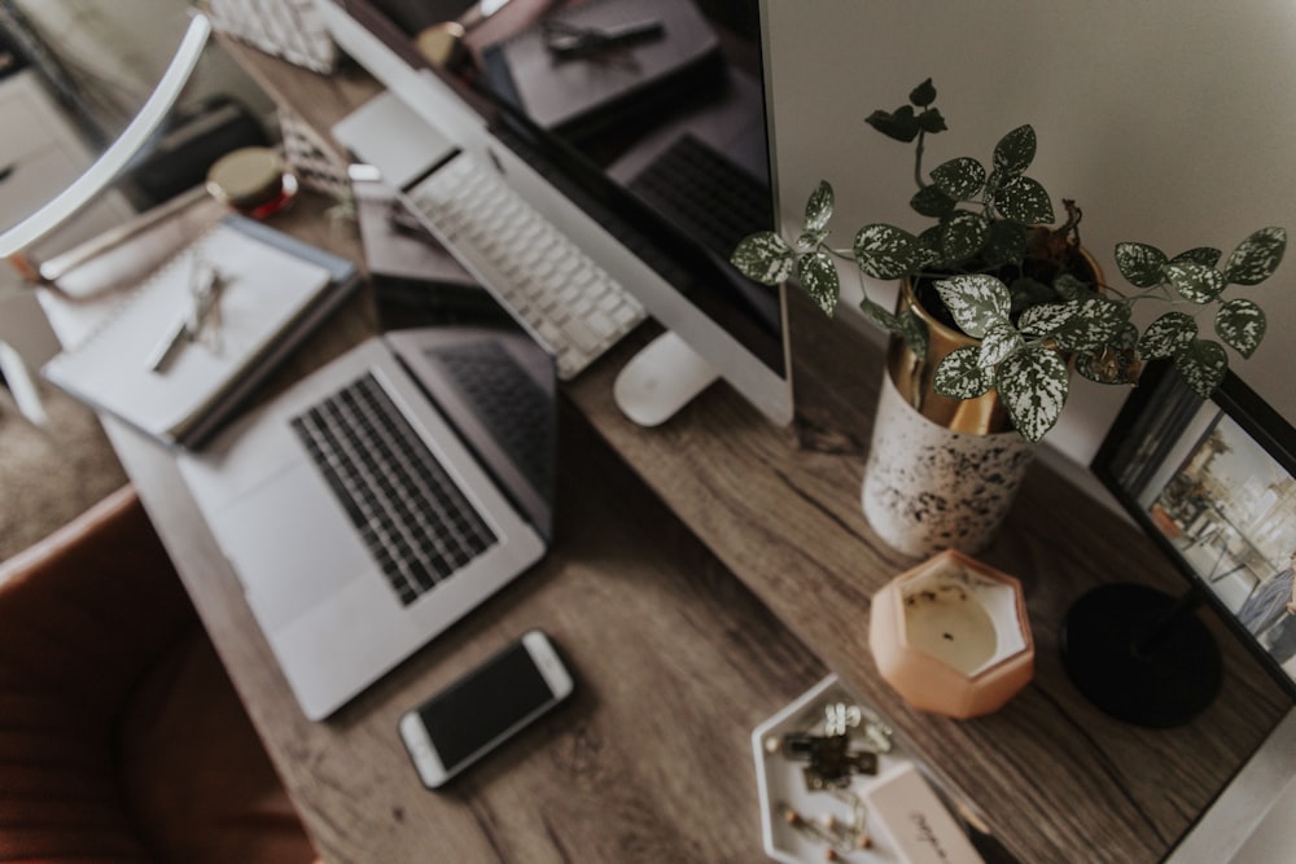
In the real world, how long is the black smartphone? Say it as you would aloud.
one hundred twenty-seven millimetres
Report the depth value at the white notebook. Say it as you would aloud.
nine hundred forty-three millimetres
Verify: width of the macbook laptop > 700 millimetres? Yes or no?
no
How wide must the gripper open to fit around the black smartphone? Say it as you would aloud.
fifty-four millimetres
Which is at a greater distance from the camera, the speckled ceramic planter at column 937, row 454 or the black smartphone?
the black smartphone
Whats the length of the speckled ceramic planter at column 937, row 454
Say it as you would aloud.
one hundred forty-five millimetres
